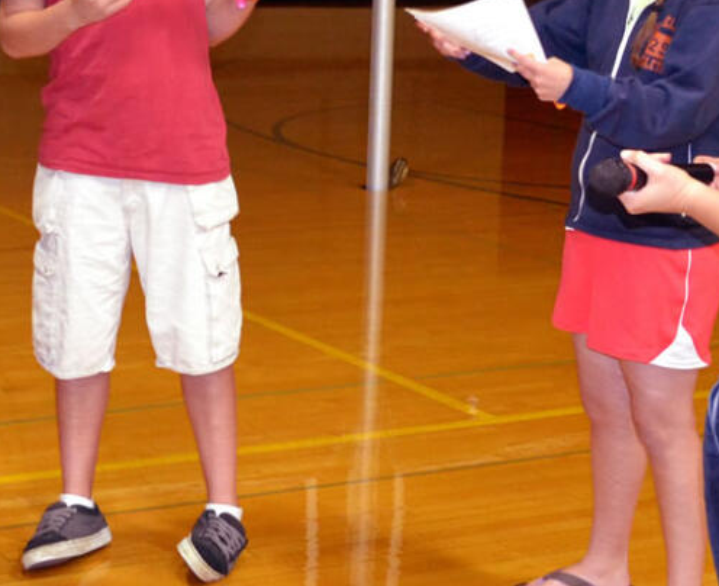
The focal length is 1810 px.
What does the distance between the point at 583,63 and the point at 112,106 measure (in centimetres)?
98

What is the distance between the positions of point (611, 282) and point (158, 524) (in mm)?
1347

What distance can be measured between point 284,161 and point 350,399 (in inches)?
166

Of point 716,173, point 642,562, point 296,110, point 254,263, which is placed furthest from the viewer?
point 296,110

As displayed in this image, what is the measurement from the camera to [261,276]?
6723 mm

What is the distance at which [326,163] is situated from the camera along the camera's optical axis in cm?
933

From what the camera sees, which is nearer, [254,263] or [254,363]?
[254,363]

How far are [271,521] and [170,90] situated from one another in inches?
42.5

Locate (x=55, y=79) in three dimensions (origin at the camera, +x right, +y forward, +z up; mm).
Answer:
(-655, 3881, 462)

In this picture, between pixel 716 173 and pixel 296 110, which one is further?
pixel 296 110

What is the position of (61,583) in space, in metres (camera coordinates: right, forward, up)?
(-0.64, 3.84, -0.62)

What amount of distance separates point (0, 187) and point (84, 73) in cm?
465

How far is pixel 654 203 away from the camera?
92.1 inches

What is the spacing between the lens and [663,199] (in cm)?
234

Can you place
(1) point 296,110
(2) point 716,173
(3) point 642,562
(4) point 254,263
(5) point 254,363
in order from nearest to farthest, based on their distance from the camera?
(2) point 716,173
(3) point 642,562
(5) point 254,363
(4) point 254,263
(1) point 296,110

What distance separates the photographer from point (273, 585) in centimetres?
388

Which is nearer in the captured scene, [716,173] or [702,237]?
[716,173]

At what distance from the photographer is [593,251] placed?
11.5 feet

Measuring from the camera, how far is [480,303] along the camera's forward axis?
21.1 ft

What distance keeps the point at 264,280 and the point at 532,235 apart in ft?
4.96

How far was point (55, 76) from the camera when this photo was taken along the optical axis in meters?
3.87

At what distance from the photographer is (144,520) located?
4.27 meters

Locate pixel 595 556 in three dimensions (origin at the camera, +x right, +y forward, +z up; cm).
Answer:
(49, 387, -55)
